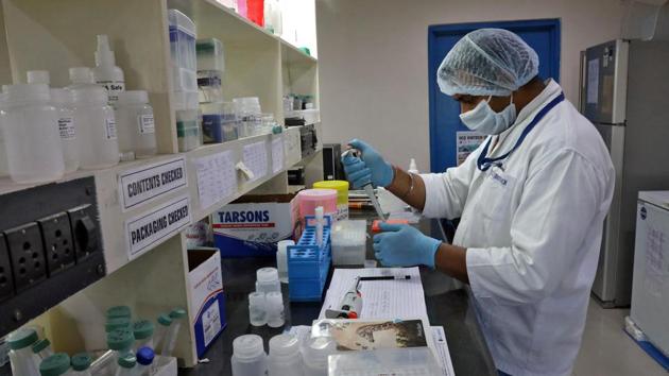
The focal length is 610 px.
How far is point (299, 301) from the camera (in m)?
1.45
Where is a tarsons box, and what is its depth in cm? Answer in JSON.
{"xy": [254, 224], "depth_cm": 178.0}
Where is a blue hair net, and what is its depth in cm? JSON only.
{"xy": [487, 64], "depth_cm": 149.9}
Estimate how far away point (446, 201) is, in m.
1.90
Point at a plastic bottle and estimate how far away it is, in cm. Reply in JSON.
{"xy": [92, 121], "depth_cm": 94.6}
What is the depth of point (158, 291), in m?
1.17
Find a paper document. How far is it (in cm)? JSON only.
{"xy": [380, 293], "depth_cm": 145.3}
